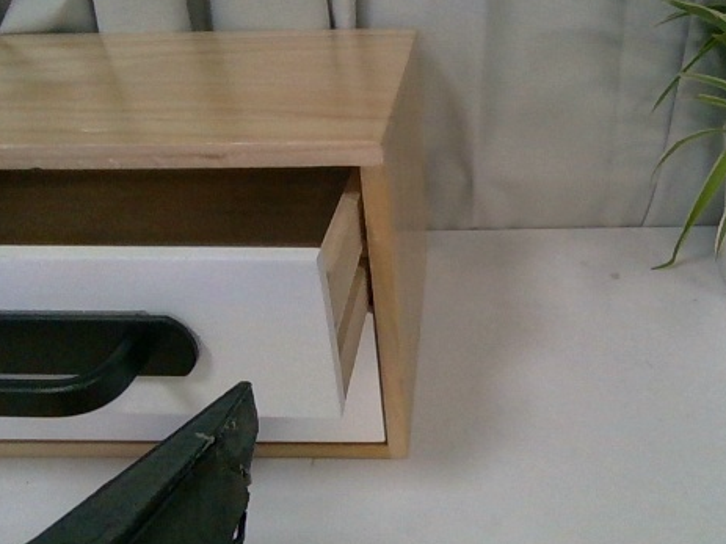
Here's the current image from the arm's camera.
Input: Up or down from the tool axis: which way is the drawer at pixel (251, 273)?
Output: Shift down.
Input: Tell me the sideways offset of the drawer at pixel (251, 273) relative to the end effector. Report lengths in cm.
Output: Estimate: 7.9 centimeters to the left.
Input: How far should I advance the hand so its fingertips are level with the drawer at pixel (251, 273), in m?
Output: Roughly 0.116 meters.
